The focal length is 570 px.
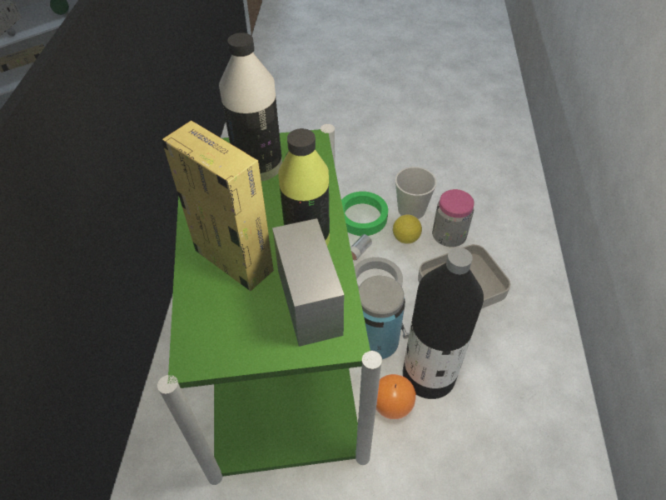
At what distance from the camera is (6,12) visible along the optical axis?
7.023 ft

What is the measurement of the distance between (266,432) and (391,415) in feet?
0.63

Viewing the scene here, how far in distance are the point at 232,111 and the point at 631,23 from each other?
887 mm

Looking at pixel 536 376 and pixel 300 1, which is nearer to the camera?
pixel 536 376

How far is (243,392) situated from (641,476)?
714 millimetres

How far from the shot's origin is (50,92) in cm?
91.1

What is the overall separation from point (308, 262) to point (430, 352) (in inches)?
11.45

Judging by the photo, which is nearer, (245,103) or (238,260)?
(238,260)

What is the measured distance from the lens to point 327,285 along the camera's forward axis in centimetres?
58.9

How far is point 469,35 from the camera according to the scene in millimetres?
1600

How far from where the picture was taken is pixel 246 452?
0.85m

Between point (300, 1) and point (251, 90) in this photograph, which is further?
point (300, 1)

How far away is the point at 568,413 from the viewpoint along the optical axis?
90.2 cm

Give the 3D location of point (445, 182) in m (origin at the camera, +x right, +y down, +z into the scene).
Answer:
(0.242, -0.144, 1.231)

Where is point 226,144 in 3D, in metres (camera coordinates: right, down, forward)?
(-0.108, -0.106, 0.577)

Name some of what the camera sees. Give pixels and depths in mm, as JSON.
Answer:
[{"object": "jar", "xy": [382, 312], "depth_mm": 854}, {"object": "bottle", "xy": [305, 182], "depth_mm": 625}, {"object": "ball", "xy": [407, 229], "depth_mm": 1082}]

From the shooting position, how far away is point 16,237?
842 millimetres

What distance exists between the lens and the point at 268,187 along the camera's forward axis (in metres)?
0.79
